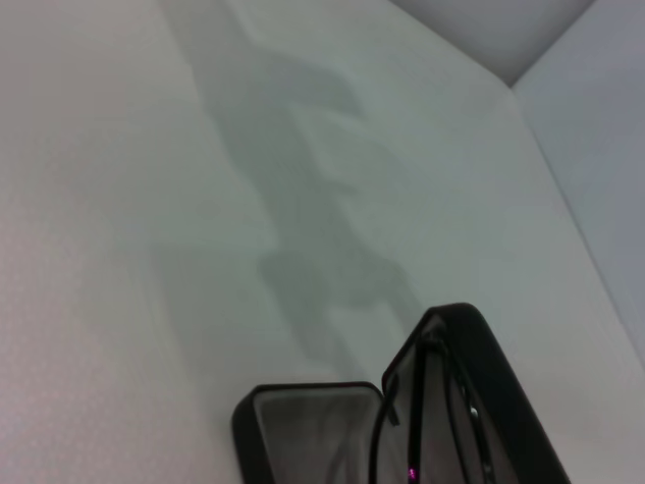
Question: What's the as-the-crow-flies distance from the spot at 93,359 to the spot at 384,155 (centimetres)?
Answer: 24.1 centimetres or so.

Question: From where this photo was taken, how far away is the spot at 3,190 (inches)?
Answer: I'd estimate 8.3 inches.

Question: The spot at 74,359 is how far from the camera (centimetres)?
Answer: It's roughly 19.2 centimetres from the lens.

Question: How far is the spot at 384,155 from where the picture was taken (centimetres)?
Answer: It's about 38.9 centimetres away.

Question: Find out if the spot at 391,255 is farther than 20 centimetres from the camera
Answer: Yes

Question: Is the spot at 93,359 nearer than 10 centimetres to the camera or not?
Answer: No

